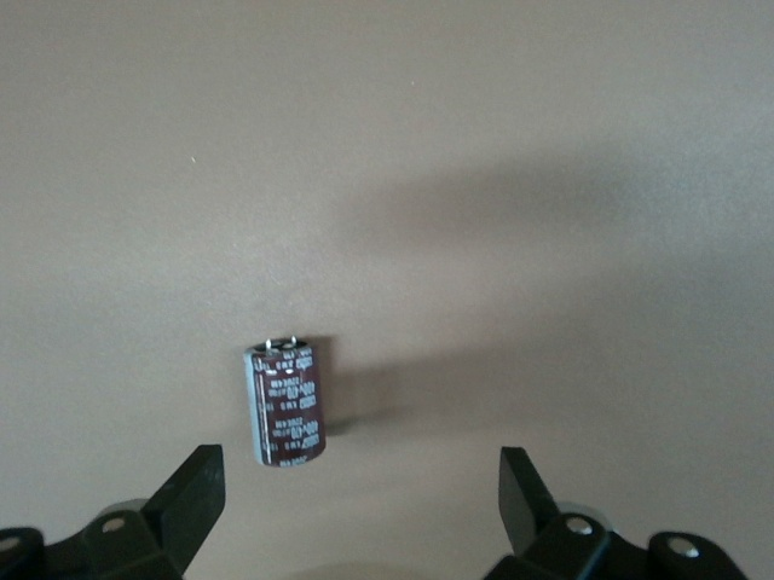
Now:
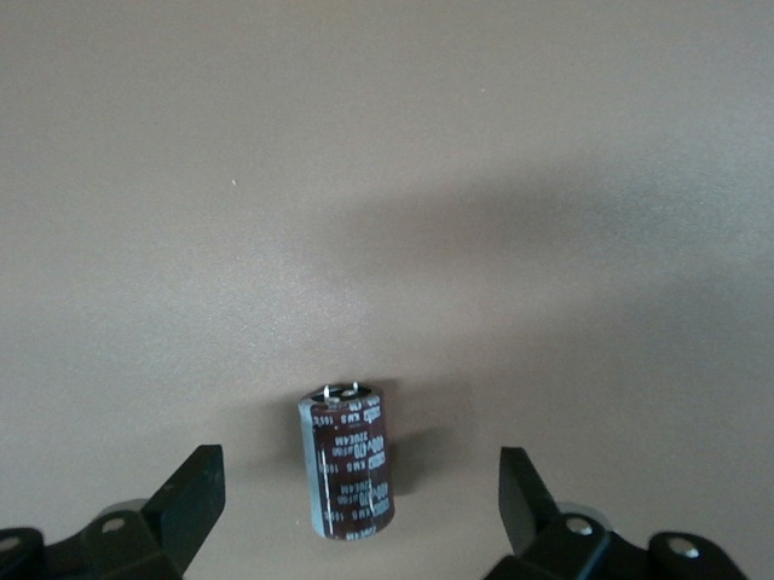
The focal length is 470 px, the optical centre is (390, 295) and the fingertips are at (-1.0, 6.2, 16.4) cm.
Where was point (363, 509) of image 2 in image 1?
[294, 441]
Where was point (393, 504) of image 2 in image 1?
[324, 439]
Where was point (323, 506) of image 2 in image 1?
[261, 439]
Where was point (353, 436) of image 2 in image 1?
[286, 380]
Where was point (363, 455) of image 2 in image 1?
[295, 397]
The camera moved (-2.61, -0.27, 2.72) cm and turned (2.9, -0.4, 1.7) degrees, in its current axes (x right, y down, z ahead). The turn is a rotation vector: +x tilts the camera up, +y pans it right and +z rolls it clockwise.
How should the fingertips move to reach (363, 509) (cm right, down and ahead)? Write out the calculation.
Same point in image 1: (294, 441)
Lens distortion: small
Without the rotation = (294, 441) rotated by (-2.9, 0.4, -1.7) degrees = (301, 470)
Parallax in x = 301 - 363 = -62 px
Pixels from centre = 301 - 390 = -89 px
Depth = (focal length × move right - pixels from centre × move ahead) / parallax = (470 × (-2.61) - (-89) × 2.72) / (-62) = (-1226.7 - (-242.08)) / (-62) = -984.62 / (-62) = 15.9 cm
Right of the camera = (x - centre x) × depth / focal length = (363 - 390) × 15.9 / 470 = -0.9 cm
Down from the camera = (y - centre y) × depth / focal length = (509 - 295) × 15.9 / 470 = 7.2 cm
From the fingertips = (right, down, depth) - fingertips = (-0.9, 7.2, 15.9) - (-1.0, 6.2, 16.4) = (0.1, 1.0, -0.5) cm
Between the fingers? maybe
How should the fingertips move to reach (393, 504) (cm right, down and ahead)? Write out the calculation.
Same point in image 1: (324, 439)
Lens distortion: small
Without the rotation = (324, 439) rotated by (-2.9, 0.4, -1.7) degrees = (331, 467)
Parallax in x = 331 - 393 = -62 px
Pixels from centre = 331 - 390 = -59 px
Depth = (focal length × move right - pixels from centre × move ahead) / parallax = (470 × (-2.61) - (-59) × 2.72) / (-62) = (-1226.7 - (-160.48)) / (-62) = -1066.22 / (-62) = 17.2 cm
Right of the camera = (x - centre x) × depth / focal length = (393 - 390) × 17.2 / 470 = 0.1 cm
Down from the camera = (y - centre y) × depth / focal length = (504 - 295) × 17.2 / 470 = 7.6 cm
From the fingertips = (right, down, depth) - fingertips = (0.1, 7.6, 17.2) - (-1.0, 6.2, 16.4) = (1.1, 1.4, 0.8) cm
Between the fingers? maybe
